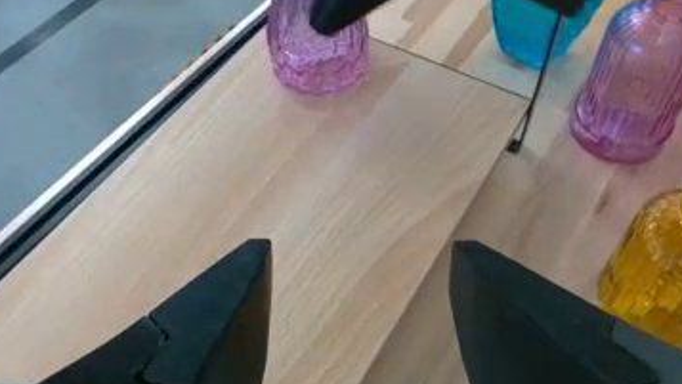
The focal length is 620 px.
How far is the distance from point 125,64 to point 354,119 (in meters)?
1.52

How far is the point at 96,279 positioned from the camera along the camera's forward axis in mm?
338

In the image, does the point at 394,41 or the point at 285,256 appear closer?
the point at 285,256

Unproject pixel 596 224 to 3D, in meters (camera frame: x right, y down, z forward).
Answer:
(0.162, 0.020, 0.402)

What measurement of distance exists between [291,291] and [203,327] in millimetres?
262

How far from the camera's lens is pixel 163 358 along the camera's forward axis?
64mm

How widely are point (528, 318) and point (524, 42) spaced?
0.43 meters

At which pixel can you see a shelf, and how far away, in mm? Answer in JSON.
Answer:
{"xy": [329, 224], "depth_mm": 354}

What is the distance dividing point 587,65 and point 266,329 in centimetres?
45.4

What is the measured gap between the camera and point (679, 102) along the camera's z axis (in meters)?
0.39

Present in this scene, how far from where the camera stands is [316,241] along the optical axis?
34.8 cm

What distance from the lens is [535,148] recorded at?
43.9 cm

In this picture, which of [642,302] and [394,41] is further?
[394,41]

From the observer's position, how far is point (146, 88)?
66.13 inches

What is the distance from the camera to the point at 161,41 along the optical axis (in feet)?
5.89

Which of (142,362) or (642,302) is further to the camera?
(642,302)

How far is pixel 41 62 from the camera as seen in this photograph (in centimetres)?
175.4

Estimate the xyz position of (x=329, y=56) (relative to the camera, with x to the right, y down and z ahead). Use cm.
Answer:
(-0.8, -8.9, 40.0)
